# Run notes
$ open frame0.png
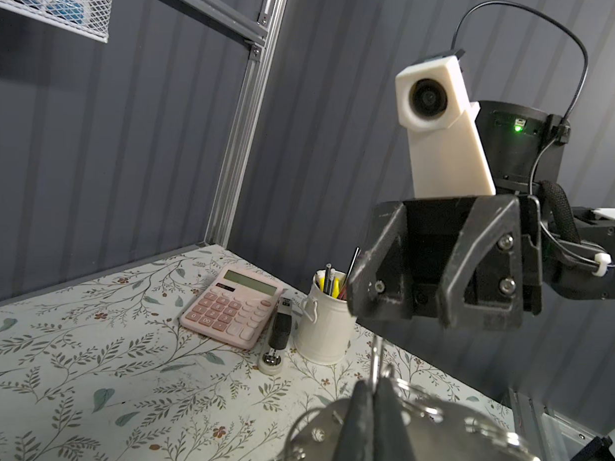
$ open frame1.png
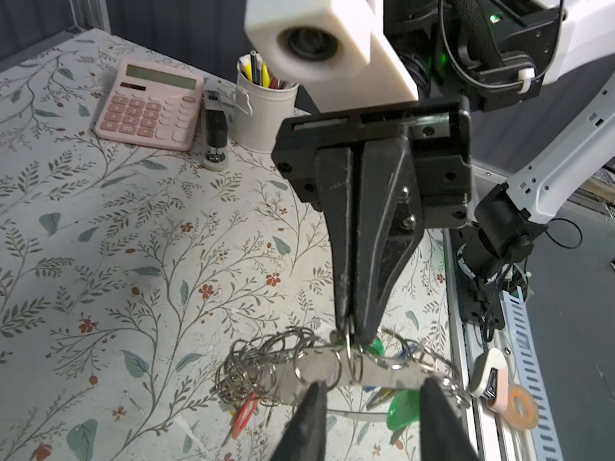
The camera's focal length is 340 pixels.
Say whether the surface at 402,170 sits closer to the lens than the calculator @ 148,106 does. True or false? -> true
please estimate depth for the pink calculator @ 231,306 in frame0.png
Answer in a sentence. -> The camera sees the pink calculator @ 231,306 in frame0.png at a depth of 61.1 cm.
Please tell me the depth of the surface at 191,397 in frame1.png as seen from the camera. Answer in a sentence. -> The z-distance from the camera to the surface at 191,397 in frame1.png is 35.6 cm.
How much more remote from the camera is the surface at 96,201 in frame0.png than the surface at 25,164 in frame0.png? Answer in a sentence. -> The distance from the camera to the surface at 96,201 in frame0.png exceeds that to the surface at 25,164 in frame0.png by 10.1 cm.
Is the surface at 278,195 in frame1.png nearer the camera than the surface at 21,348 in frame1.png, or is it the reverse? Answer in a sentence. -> Out of the surface at 278,195 in frame1.png and the surface at 21,348 in frame1.png, closest to the camera is the surface at 21,348 in frame1.png.
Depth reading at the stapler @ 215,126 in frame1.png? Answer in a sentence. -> The stapler @ 215,126 in frame1.png lies at roughly 50.3 cm from the camera.
